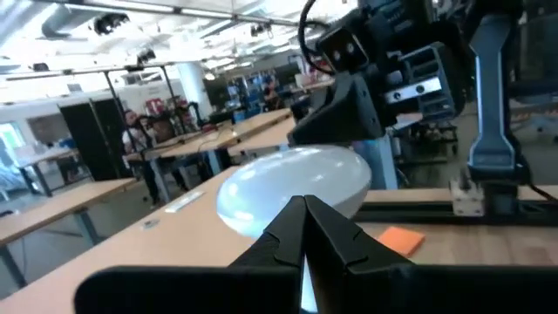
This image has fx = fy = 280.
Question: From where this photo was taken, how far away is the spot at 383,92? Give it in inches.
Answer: Close to 8.8 inches.

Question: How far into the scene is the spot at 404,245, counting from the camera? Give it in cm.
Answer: I'd say 55.3 centimeters.

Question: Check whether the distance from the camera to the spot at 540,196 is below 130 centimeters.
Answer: yes

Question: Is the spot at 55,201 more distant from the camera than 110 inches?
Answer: no

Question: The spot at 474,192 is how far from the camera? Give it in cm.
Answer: 63.7 centimeters.

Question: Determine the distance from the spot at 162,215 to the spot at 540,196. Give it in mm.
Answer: 1197 millimeters or so.

